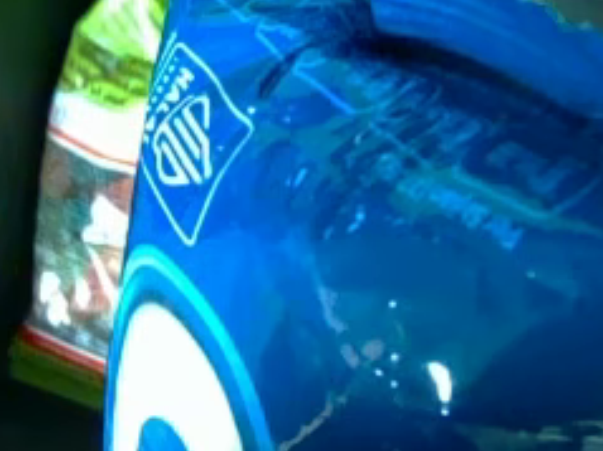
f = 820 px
**Seen from the camera, which is farther off, point column 79, row 76 or the glossy blue foil packet at column 417, row 416?**
It would be point column 79, row 76.

**Which object has the greater depth, point column 41, row 89 or point column 321, row 74?**
Point column 41, row 89 sits farther back.

**What is the distance between the camera and point column 99, row 311? Round it.**
It's about 26 centimetres away.

